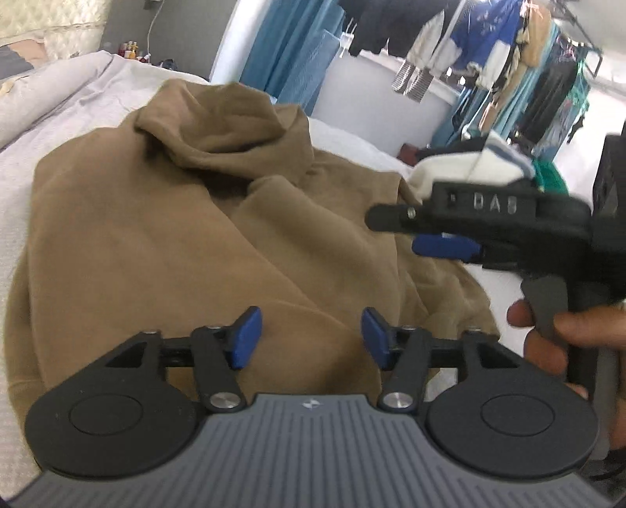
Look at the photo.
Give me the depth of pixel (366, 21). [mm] Its depth is about 1139 mm.
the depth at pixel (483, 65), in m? That's 1.138 m.
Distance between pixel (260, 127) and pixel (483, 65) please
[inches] Roughly 58.1 in.
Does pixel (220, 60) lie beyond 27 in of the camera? yes
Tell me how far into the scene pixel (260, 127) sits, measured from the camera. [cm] Looks like 36.6 cm.
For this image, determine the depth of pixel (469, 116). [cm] 159.0 cm.
